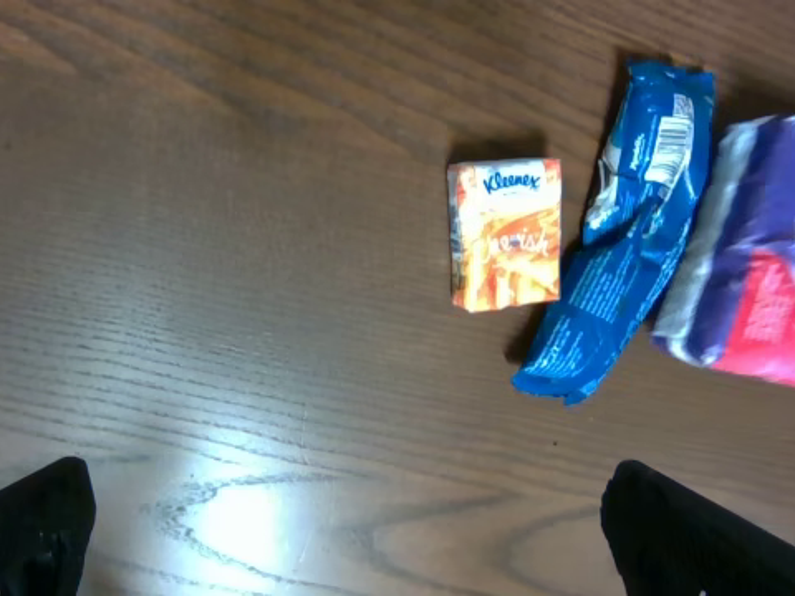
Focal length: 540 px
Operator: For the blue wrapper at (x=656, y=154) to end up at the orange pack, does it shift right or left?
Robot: left
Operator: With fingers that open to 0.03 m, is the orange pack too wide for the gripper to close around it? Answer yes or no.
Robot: yes
